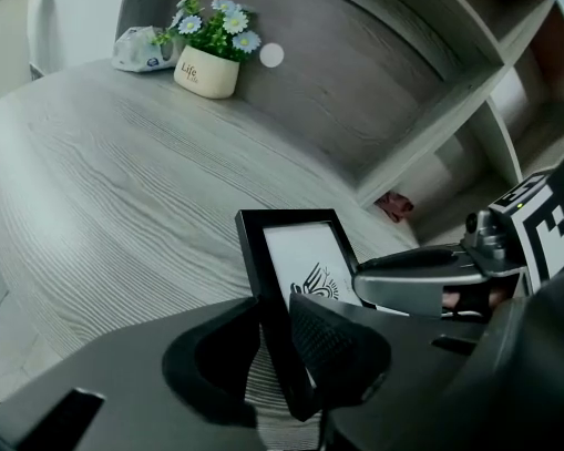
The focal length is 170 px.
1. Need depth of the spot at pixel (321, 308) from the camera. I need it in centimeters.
8.2 centimeters
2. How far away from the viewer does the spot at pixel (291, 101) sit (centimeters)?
29.8 centimeters
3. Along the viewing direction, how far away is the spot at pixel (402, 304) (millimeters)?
108 millimeters
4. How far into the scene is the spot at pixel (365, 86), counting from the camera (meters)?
0.241 meters
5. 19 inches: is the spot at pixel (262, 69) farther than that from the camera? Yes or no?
No
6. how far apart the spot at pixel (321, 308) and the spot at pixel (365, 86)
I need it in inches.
14.7 inches
